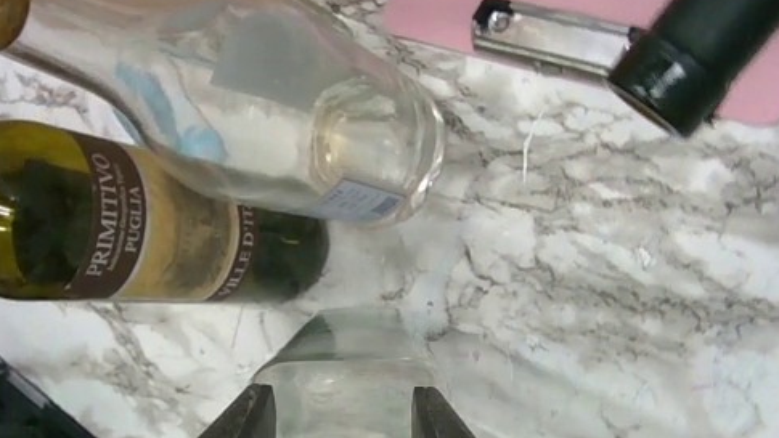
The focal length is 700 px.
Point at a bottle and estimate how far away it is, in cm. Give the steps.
Position in the image: (50, 212)
Opposite edges: (5, 295), (9, 122)
Apparent span = √((9 - 5)² + (295 - 122)²) = 173 px
Actual span ≈ 6.7 cm
Distance = focal length × actual span / apparent span = 700 × 6.7 / 173 = 27.1 cm
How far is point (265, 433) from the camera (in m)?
0.129
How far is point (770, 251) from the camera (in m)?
0.305
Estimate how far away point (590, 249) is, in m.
0.345
